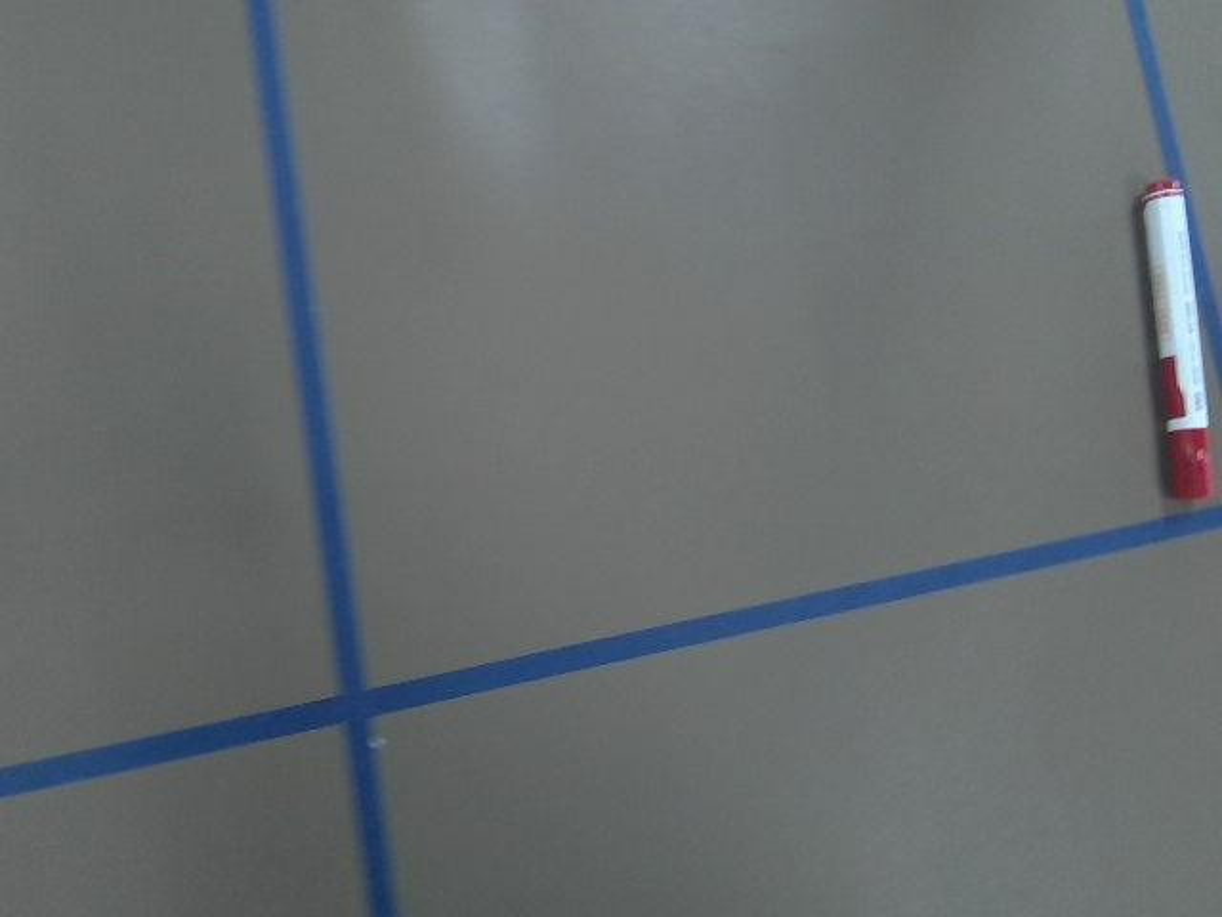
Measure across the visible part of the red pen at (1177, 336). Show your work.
Real span ≈ 14.5 cm
Opposite edges: (1161, 181), (1194, 498)
Span in the image = √((1194 − 1161)² + (498 − 181)²) = 319 px
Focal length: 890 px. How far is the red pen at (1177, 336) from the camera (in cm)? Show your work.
Distance = focal length × real span / span in the image = 890 × 14.5 / 319 = 40.5 cm
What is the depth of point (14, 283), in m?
0.324
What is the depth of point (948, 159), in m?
0.396
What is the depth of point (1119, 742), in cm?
38.2
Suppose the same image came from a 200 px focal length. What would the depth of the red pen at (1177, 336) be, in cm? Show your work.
Distance = focal length × real span / span in the image = 200 × 14.5 / 319 = 9.1 cm
